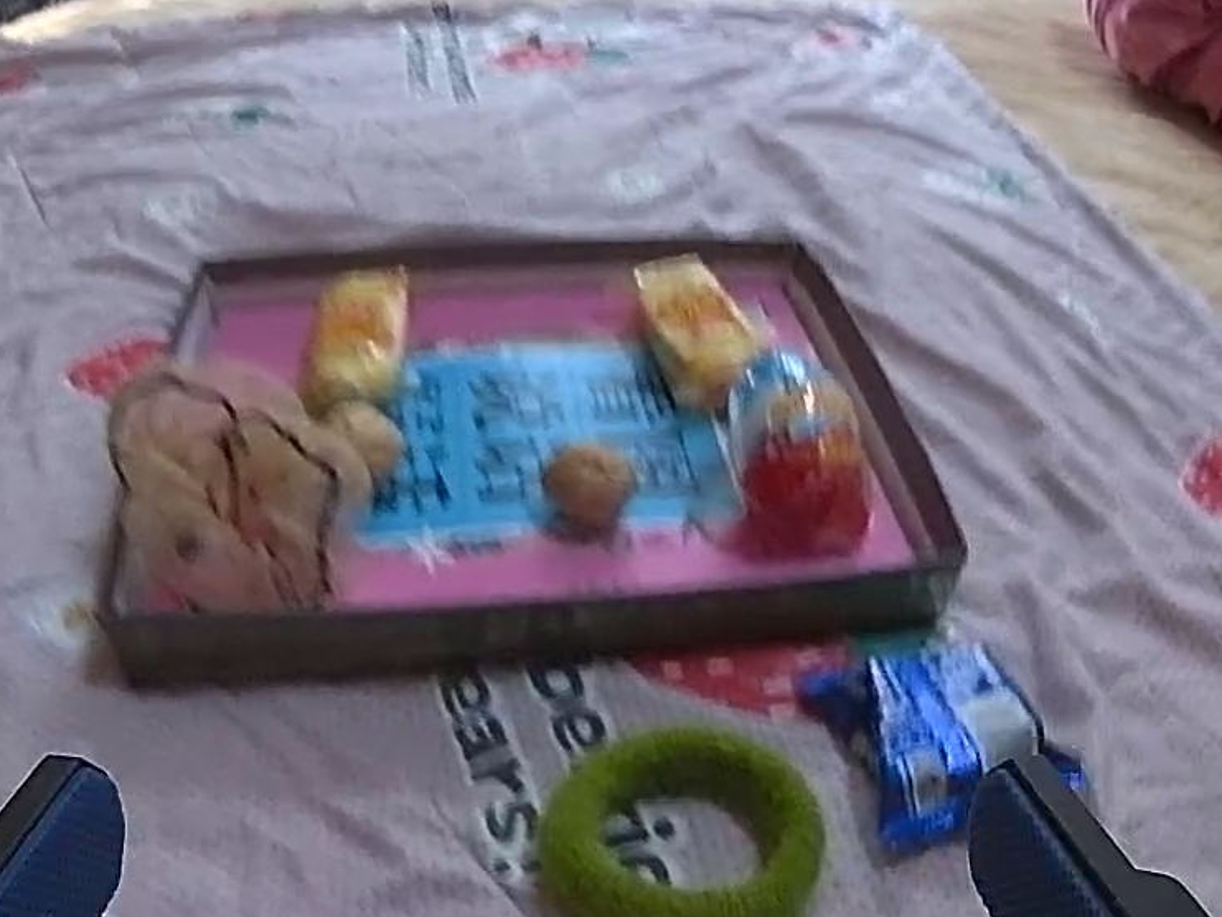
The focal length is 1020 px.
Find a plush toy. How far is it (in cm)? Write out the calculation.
Location: (226, 480)
Opposite edges: (117, 485), (373, 485)
Span in the image = 373 - 117 = 256 px
True span ≈ 9.2 cm
Depth = focal length * true span / span in the image = 1020 * 9.2 / 256 = 36.7 cm
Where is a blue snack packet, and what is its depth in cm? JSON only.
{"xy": [935, 723], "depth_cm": 28.9}
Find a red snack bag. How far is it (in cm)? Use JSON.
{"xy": [799, 464], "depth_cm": 35.6}
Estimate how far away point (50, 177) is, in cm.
60.1
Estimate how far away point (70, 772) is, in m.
0.103
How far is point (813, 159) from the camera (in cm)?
62.3
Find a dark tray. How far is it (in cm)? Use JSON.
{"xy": [523, 637], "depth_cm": 33.4}
